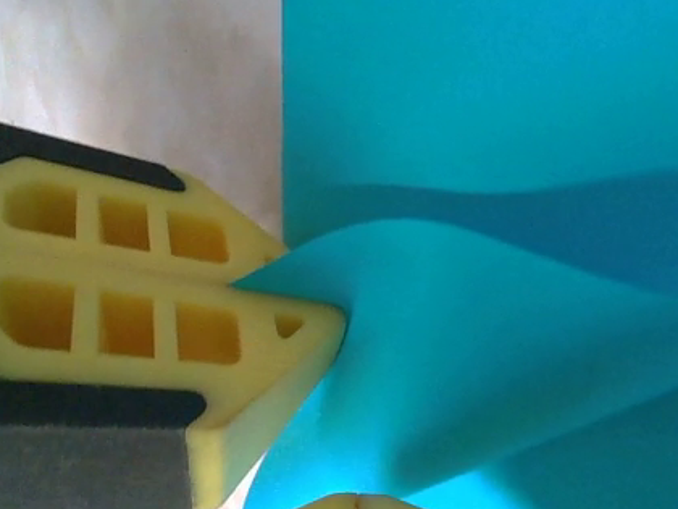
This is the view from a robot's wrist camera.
<question>Estimate depth: pixel (x=220, y=249). Give it in mm.</question>
<answer>112 millimeters</answer>
<question>Pixel (x=244, y=125) from pixel (x=536, y=222), distance, in mm?</question>
<answer>68 millimeters</answer>
<question>Estimate the camera's range to pixel (x=233, y=388). Give it in mm.</question>
<answer>90 millimeters</answer>
<question>For the log: distance between pixel (x=625, y=257) and pixel (x=220, y=249), in mm?</question>
<answer>66 millimeters</answer>
<question>Estimate the real-world distance between pixel (x=420, y=488) and pixel (x=636, y=202). Give it in mm.</question>
<answer>62 millimeters</answer>
<question>Compare the depth of pixel (x=536, y=222) and pixel (x=244, y=125). Which is farther?</question>
<answer>pixel (x=244, y=125)</answer>
<question>Pixel (x=420, y=488) closer than pixel (x=625, y=257)?</question>
<answer>no</answer>
<question>Tell me the distance from the viewpoint to pixel (x=636, y=202). Give it in mm.</question>
<answer>75 millimeters</answer>
